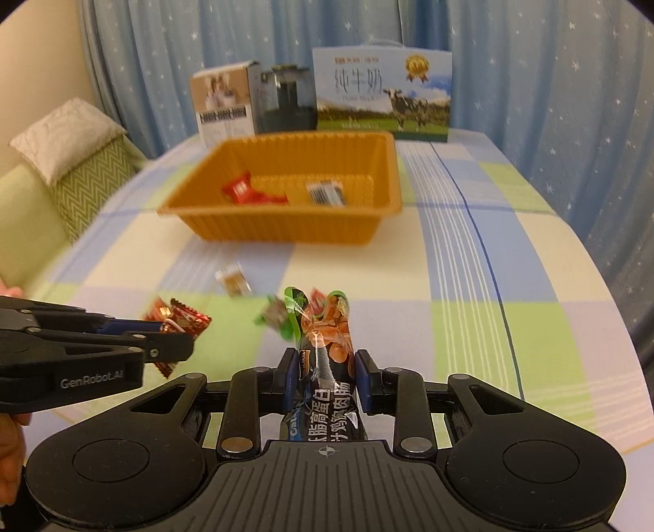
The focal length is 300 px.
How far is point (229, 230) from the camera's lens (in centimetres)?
34.5

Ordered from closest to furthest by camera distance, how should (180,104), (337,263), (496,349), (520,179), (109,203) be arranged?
(496,349), (337,263), (520,179), (109,203), (180,104)

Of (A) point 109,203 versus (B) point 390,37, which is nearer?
(A) point 109,203

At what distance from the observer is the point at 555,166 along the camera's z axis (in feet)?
2.060

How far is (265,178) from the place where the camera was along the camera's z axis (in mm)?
471

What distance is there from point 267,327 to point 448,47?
770 millimetres

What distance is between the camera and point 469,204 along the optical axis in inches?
15.53

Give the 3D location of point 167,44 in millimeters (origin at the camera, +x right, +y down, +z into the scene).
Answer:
(-653, -981, 838)

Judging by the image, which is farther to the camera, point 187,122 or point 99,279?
point 187,122

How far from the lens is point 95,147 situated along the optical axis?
0.906 meters

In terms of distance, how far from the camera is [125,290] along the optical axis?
319 millimetres

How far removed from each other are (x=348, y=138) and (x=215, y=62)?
2.704ft

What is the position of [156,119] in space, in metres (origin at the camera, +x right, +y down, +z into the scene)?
(-0.772, -0.745, 1.090)

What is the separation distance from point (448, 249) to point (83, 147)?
1339 mm

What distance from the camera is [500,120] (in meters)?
0.633

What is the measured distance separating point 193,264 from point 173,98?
114.5 cm

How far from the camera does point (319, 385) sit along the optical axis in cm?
12.7

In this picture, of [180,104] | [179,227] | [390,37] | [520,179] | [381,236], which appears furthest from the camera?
[180,104]

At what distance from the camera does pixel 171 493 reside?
0.039 m

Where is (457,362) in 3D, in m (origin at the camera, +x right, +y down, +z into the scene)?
(0.108, 0.065, 0.230)

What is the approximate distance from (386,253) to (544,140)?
689 mm

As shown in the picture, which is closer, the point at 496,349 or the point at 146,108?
the point at 496,349

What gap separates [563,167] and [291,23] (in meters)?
0.880
